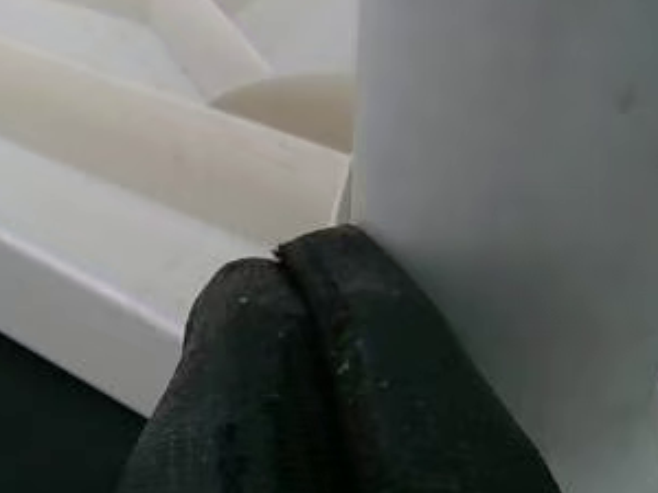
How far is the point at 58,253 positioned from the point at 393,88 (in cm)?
8.3

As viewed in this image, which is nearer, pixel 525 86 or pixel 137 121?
pixel 525 86

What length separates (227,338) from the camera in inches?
2.92

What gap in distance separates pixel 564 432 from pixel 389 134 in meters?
0.040

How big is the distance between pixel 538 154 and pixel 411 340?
0.022 meters

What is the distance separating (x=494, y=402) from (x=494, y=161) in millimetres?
24

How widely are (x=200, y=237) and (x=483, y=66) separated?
8.3cm

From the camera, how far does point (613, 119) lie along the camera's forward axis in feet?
0.258

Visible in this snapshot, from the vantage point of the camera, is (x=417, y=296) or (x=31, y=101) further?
(x=31, y=101)

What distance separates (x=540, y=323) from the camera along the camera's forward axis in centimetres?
9.3

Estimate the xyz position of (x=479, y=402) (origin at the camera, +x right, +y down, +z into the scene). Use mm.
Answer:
(11, 11, 69)

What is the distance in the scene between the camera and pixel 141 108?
0.156m

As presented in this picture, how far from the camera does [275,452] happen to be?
0.063 metres

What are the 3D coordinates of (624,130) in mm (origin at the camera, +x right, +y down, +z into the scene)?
(25, -10, 79)

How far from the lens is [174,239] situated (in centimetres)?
15.2

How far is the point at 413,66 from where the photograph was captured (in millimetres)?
81

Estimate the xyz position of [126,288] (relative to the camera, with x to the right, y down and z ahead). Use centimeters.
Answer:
(-3.3, 0.7, 14.2)

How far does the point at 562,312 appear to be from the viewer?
9.2 cm

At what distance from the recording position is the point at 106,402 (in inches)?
6.13

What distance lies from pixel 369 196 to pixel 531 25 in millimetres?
26
